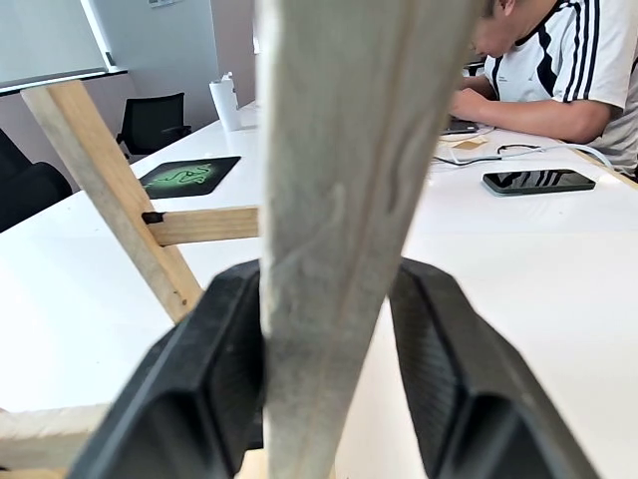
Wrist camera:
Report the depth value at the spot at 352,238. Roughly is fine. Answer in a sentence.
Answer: The distance between the lens and the spot at 352,238 is 0.06 metres.
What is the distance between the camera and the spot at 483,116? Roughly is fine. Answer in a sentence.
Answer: The spot at 483,116 appears at a camera distance of 0.81 metres.
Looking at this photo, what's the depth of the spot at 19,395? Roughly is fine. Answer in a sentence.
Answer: The picture puts the spot at 19,395 at a depth of 0.28 metres.
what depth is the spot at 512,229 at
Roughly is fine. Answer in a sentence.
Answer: The depth of the spot at 512,229 is 0.42 metres.
